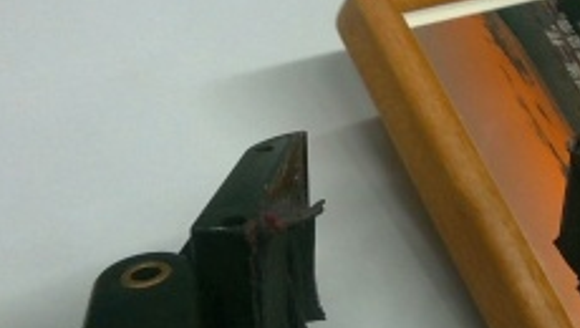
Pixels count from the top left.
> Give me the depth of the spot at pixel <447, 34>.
~173 millimeters
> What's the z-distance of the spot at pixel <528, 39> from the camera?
~182 millimeters
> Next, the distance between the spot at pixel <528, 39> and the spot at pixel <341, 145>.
~78 millimeters
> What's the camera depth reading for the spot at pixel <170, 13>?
~236 millimeters
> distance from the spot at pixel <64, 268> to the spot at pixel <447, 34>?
~135 millimeters
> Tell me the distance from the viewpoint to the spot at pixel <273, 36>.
~237 millimeters
